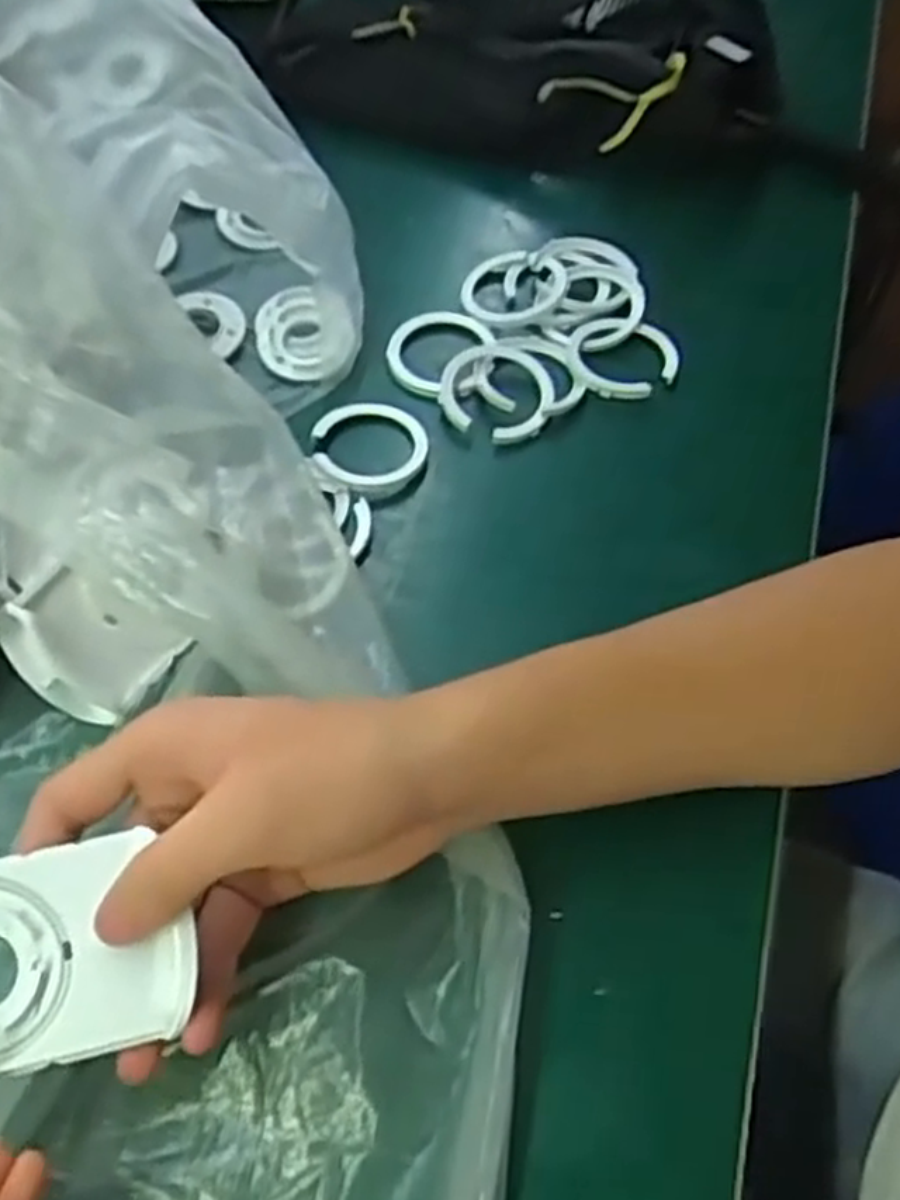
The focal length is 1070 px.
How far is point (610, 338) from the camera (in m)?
0.490
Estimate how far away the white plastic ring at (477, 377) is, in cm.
48.2
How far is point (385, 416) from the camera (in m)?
0.464
